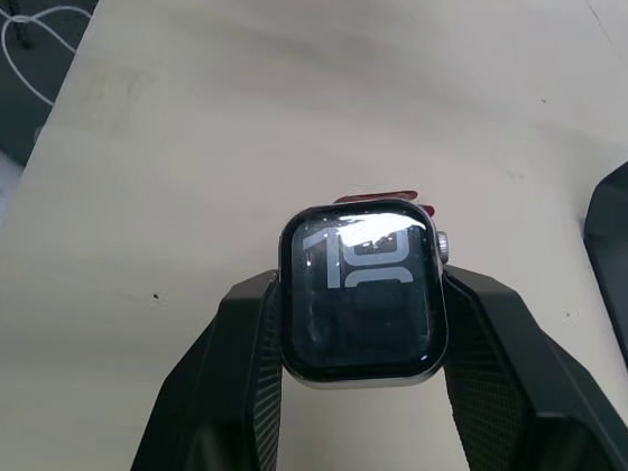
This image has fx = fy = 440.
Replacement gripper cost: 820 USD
Q1. Tell me whether the spot at (61, 121) is closer to the camera than the spot at (576, 269).
A1. yes

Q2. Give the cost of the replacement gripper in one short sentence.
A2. The replacement gripper costs 820 USD.

Q3. Which is further off, the spot at (3, 273) or the watch @ (365, 289)?
A3. spot at (3, 273)

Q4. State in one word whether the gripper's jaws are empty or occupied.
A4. Occupied

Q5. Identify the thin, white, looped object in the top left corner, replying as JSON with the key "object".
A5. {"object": "cable"}

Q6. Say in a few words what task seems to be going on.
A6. Gripping a smartwatch above a table

